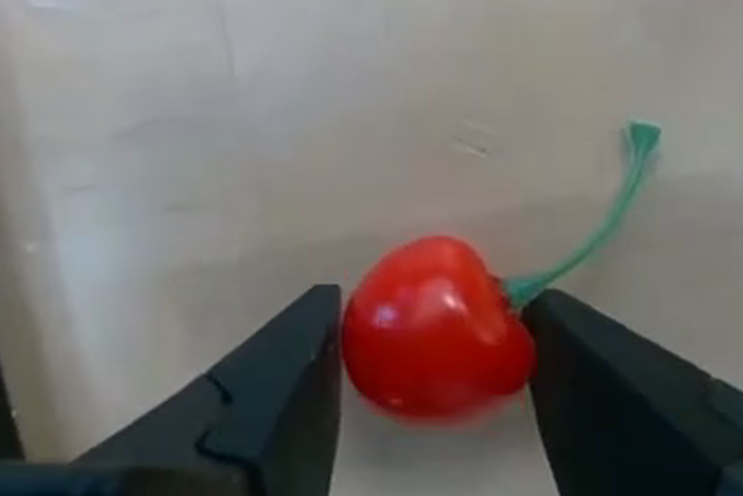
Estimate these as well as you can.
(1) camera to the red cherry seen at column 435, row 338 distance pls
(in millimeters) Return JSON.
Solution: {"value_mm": 95}
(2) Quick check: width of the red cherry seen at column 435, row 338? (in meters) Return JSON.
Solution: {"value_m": 0.024}
